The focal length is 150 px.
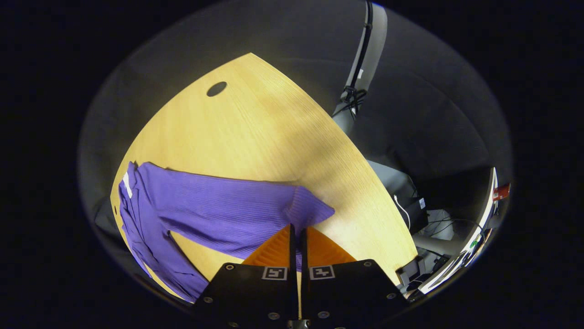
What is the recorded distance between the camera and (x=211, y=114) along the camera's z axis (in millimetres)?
245

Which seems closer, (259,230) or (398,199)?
(259,230)

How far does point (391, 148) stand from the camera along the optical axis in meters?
0.69

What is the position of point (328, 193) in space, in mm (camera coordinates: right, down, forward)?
(44, 35, 179)

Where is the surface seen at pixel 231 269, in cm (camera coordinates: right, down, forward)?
(-3.6, 6.7, 6.0)

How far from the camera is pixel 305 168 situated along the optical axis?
0.627 ft

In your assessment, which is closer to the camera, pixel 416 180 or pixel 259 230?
pixel 259 230

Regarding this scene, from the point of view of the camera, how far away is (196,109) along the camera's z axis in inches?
10.17

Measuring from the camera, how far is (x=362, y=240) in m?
0.15

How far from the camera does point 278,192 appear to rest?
0.18m

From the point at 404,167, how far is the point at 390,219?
0.84m

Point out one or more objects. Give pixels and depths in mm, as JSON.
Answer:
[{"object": "long sleeve", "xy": [219, 210], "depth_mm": 185}]

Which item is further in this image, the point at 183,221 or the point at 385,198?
the point at 183,221

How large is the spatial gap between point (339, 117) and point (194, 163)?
92.4 cm

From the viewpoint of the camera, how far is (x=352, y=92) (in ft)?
2.02

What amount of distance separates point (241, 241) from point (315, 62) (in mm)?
574

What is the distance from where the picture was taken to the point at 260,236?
0.549 feet

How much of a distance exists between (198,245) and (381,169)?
111.2 centimetres
